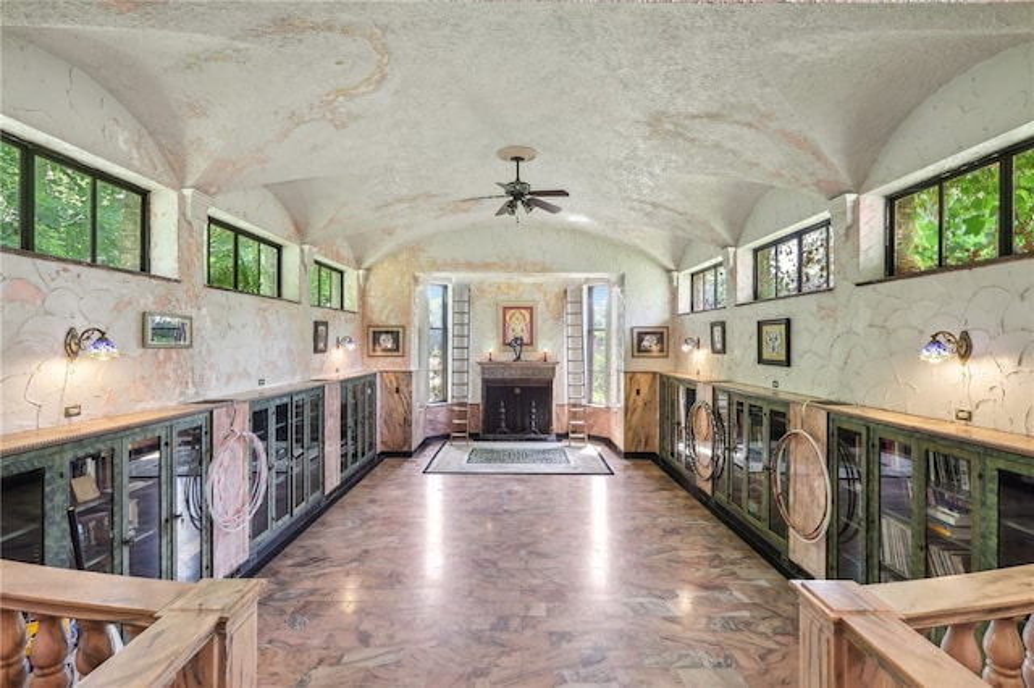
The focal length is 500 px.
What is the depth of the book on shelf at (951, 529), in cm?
253.3
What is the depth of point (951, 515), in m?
2.537
